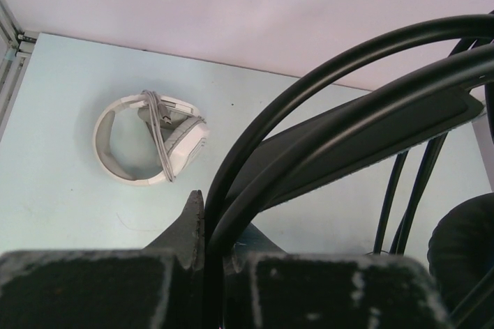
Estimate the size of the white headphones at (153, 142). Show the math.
Real size ~ 18.9 cm
Edges: (96, 123), (195, 156)
Size in pixels = sqrt((195 - 96)**2 + (156 - 123)**2) = 104 px
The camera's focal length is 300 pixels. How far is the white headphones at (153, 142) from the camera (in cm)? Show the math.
Depth = focal length * real size / size in pixels = 300 * 18.9 / 104 = 54.5 cm
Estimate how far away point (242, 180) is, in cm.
10.8
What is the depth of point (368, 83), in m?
0.76
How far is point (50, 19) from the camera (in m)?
0.62
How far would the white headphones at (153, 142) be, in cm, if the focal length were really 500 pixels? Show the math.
Depth = focal length * real size / size in pixels = 500 * 18.9 / 104 = 90.9 cm
